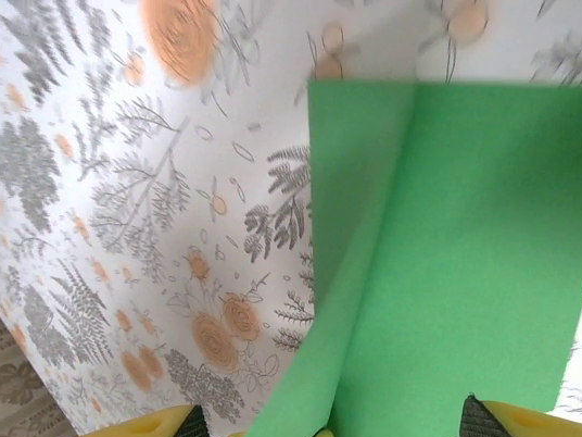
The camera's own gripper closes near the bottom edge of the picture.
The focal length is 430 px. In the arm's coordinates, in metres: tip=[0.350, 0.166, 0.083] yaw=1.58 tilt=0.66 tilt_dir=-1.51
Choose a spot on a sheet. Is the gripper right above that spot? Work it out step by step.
Sheet: at (469, 250)
Spot straight below the gripper: (461, 289)
Offset right in the image ~ 0.001 m
Offset up in the image ~ 0.015 m
Image right, in the arm's axes = (cos(yaw), sin(yaw)) = (cos(1.58), sin(1.58)) = (-0.009, 1.000)
Image up, in the arm's axes = (-sin(yaw), cos(yaw)) = (-1.000, -0.009)
Move = offset right * image right + offset up * image up = 0.001 * (-0.009, 1.000) + 0.015 * (-1.000, -0.009) = (-0.015, 0.001) m
Goal = tip + move = (0.350, 0.166) + (-0.015, 0.001) = (0.335, 0.167) m
Distance to move = sqrt((-0.015)**2 + 0.001**2) = 0.015 m
Lined up (within 0.02 m)? 0.015 < 0.02, so yes
